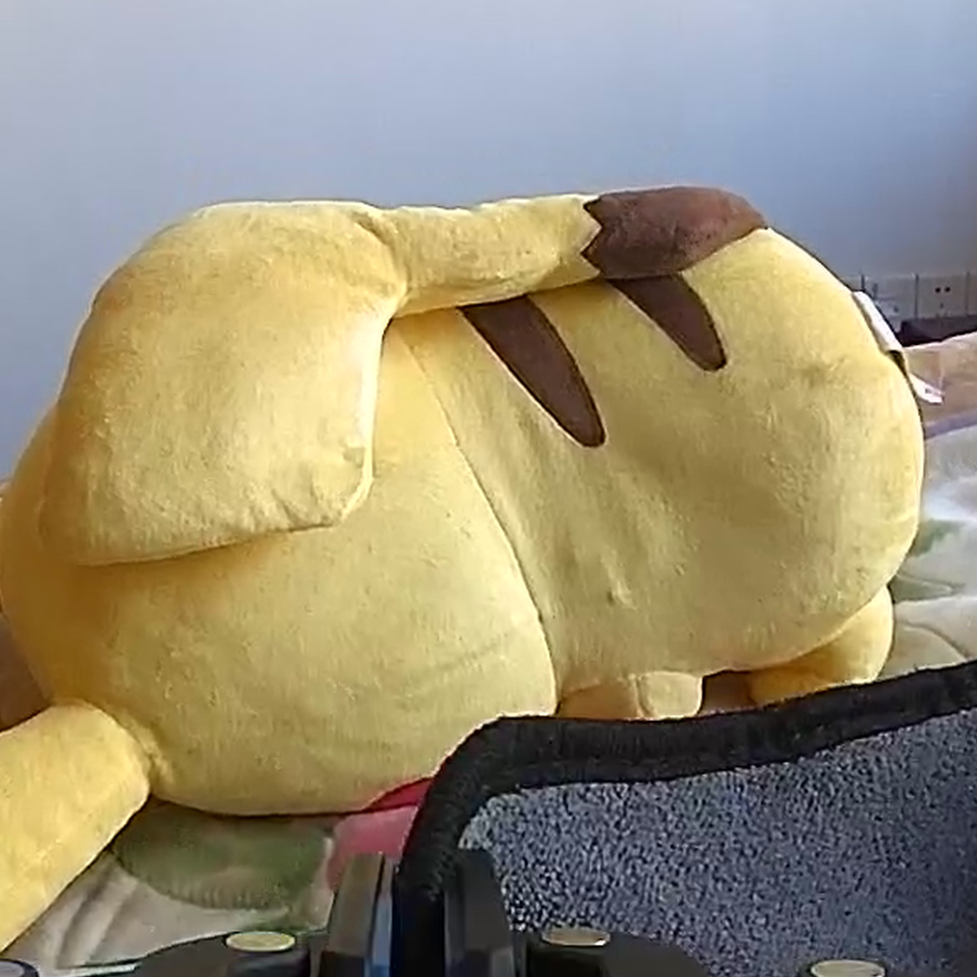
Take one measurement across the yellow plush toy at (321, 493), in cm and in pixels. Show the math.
Physical size: about 21.6 cm
Edge pixels: (232, 205), (411, 780)
Size in pixels = sqrt((411 - 232)^2 + (780 - 205)^2) = 602 px
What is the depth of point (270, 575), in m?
0.412
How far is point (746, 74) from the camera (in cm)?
135.3
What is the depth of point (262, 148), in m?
1.315
